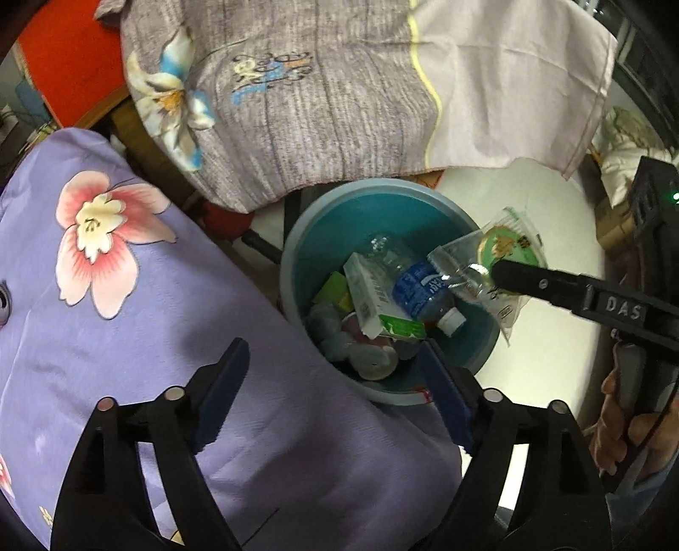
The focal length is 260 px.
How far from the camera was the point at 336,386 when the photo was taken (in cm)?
15.2

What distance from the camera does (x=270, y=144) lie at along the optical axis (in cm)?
26.9

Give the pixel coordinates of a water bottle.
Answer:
(420, 283)

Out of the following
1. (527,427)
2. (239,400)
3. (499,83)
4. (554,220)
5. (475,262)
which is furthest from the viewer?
(554,220)

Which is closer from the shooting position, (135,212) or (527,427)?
(527,427)

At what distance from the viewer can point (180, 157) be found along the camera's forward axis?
1.135 ft

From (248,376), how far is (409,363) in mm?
243

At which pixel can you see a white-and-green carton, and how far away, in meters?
(374, 304), 0.302 meters

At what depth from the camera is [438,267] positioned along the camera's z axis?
158 mm

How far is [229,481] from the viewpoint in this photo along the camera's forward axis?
4.18 inches

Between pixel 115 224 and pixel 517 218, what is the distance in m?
0.295

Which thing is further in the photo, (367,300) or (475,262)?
(367,300)

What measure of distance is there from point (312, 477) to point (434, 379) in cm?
9.0

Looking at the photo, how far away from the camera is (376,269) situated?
335mm

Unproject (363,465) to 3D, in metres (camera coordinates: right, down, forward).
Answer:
(0.018, 0.109, 0.120)

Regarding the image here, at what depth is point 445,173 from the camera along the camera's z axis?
875 mm

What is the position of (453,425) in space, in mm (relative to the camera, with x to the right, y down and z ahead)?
(42, 52, 72)

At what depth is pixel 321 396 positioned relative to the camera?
14.1 centimetres

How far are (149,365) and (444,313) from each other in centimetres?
28.4
